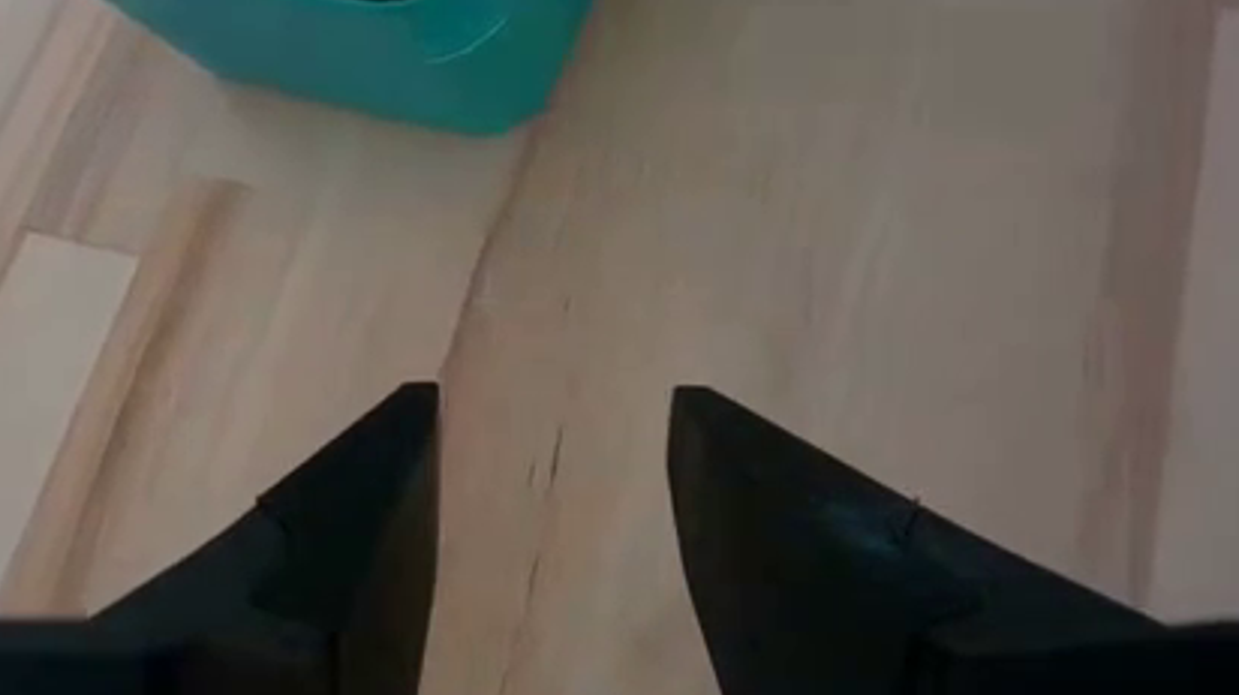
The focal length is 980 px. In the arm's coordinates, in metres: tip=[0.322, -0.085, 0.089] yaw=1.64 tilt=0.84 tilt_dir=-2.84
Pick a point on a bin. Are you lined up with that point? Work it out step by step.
Bin: at (413, 34)
Going straight down, the gripper lands at: (653, 576)
Error right in the image ≈ -0.034 m
Error up in the image ≈ 0.094 m
Image right, in the arm's axes = (cos(yaw), sin(yaw)) = (cos(1.64), sin(1.64)) = (-0.069, 0.998)
Image up, in the arm's axes = (-sin(yaw), cos(yaw)) = (-0.998, -0.069)
Move = error right · image right + error up · image up = -0.034 · (-0.069, 0.998) + 0.094 · (-0.998, -0.069) = (-0.091, -0.040) m
Target = tip + move = (0.322, -0.085) + (-0.091, -0.040) = (0.231, -0.125) m
Length of the move = √((-0.091)² + (-0.040)²) = 0.099 m
Lined up (within 0.02 m)? 0.099 ≥ 0.02, so no
